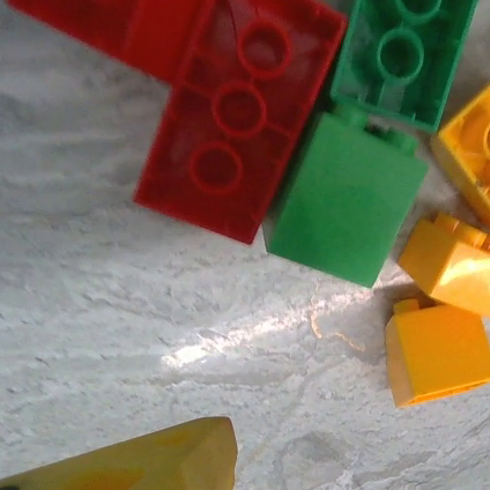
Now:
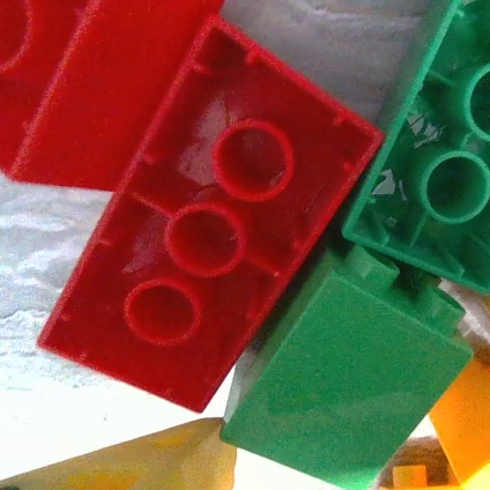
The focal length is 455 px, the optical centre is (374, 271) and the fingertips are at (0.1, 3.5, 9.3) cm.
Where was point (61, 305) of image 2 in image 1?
[147, 167]
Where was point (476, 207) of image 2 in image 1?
[416, 67]
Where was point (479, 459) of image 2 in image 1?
[439, 268]
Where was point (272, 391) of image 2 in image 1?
[299, 207]
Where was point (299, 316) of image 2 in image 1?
[310, 150]
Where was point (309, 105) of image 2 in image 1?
[295, 4]
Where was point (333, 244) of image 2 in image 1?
[323, 108]
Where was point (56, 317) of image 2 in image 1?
[144, 177]
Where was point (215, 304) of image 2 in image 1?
[250, 161]
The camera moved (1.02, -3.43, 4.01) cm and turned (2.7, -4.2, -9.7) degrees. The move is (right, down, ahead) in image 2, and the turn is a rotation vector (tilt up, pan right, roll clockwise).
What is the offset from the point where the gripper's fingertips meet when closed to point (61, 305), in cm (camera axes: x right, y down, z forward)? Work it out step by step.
In image 1: (147, 167)
Lens distortion: small
Without the rotation = (147, 167) rotated by (-2.7, 4.2, 9.7) degrees = (207, 160)
Parallax in x = 207 - 61 = 146 px
Pixels from centre = 207 - 374 = -167 px
Depth = (focal length × move right - pixels from centre × move ahead) / parallax = (455 × 1.02 - (-167) × 4.01) / 146 = (464.1 - (-669.67)) / 146 = 1133.77 / 146 = 7.8 cm
Right of the camera = (x - centre x) × depth / focal length = (61 - 374) × 7.8 / 455 = -5.4 cm
Down from the camera = (y - centre y) × depth / focal length = (305 - 271) × 7.8 / 455 = 0.6 cm
Offset = (right, down, depth) - fingertips = (-5.4, 0.6, 7.8) - (0.1, 3.5, 9.3) = (-5.5, -2.9, -1.5) cm
Would the fingertips close on that exact spot? no
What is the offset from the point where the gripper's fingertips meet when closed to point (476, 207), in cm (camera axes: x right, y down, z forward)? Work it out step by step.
In image 1: (416, 67)
Lens distortion: small
Without the rotation = (416, 67) rotated by (-2.7, 4.2, 9.7) degrees = (481, 103)
Parallax in y = 103 - 207 = -104 px
Pixels from centre = 103 - 271 = -168 px
Depth = (focal length × move down - pixels from centre × move ahead) / parallax = (455 × (-3.43) - (-168) × 4.01) / (-104) = (-1560.65 - (-673.68)) / (-104) = -886.97 / (-104) = 8.5 cm
Right of the camera = (x - centre x) × depth / focal length = (476 - 374) × 8.5 / 455 = 1.9 cm
Down from the camera = (y - centre y) × depth / focal length = (207 - 271) × 8.5 / 455 = -1.2 cm
Offset = (right, down, depth) - fingertips = (1.9, -1.2, 8.5) - (0.1, 3.5, 9.3) = (1.8, -4.7, -0.8) cm
Would the fingertips close on that exact spot? no
